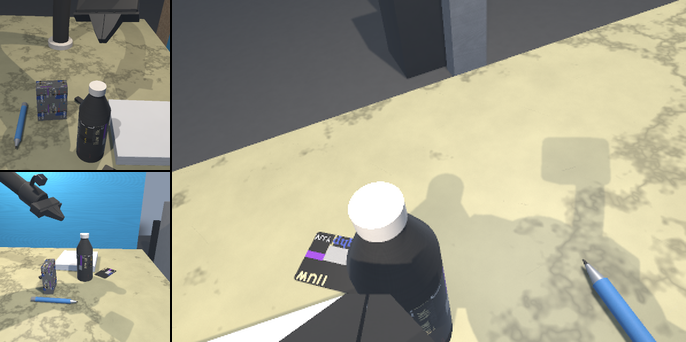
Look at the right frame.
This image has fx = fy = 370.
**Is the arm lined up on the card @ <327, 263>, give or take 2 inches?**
No.

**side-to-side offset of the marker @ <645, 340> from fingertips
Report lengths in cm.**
18.4 centimetres to the right.

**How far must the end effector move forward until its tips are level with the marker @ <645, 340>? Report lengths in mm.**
144 millimetres.

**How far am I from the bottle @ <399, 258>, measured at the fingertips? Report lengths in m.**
0.096 metres.

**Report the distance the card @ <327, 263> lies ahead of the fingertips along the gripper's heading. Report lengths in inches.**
9.6 inches.

